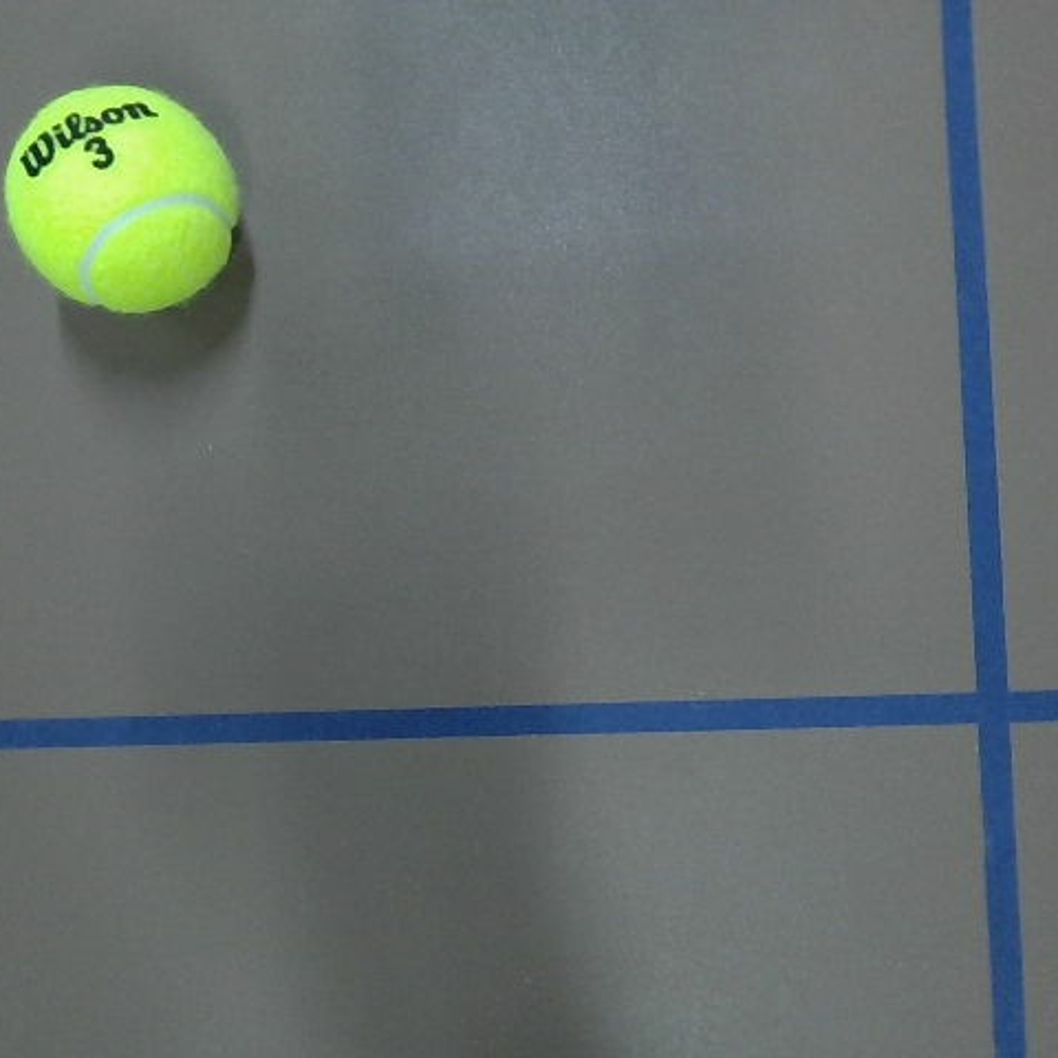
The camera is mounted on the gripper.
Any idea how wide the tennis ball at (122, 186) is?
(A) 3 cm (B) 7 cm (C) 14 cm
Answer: (B) 7 cm
